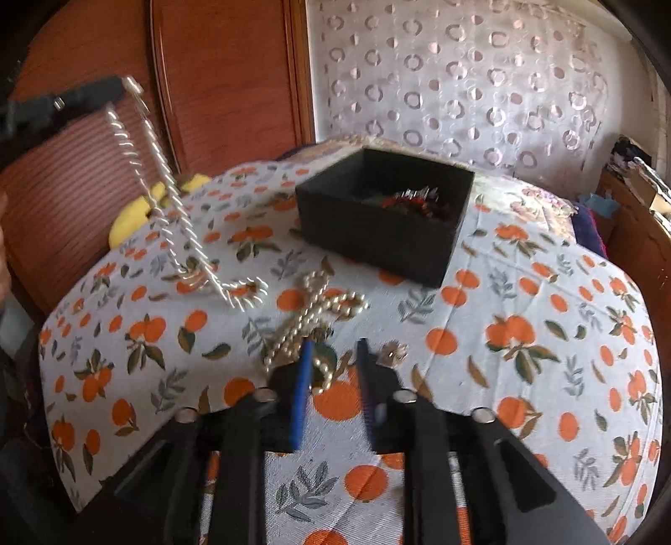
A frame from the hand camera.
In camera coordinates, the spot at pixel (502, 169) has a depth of 154.2 cm.
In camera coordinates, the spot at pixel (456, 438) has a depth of 6.2 cm.
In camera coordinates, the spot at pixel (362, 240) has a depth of 19.2 cm.
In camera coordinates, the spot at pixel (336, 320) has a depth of 17.2 cm.
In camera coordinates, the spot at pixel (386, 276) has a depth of 19.7 cm.
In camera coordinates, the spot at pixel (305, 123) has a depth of 123.4 cm.
